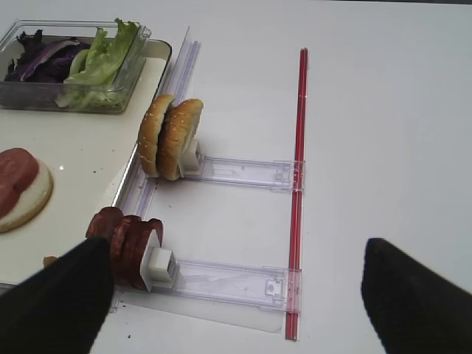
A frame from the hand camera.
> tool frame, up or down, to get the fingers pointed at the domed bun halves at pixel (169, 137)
It's down in the gripper's frame.
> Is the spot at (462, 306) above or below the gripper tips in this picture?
The spot at (462, 306) appears below the gripper tips in the picture.
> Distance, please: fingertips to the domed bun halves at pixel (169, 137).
About 9.6 in straight-line.
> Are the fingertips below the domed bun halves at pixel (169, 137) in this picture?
Yes.
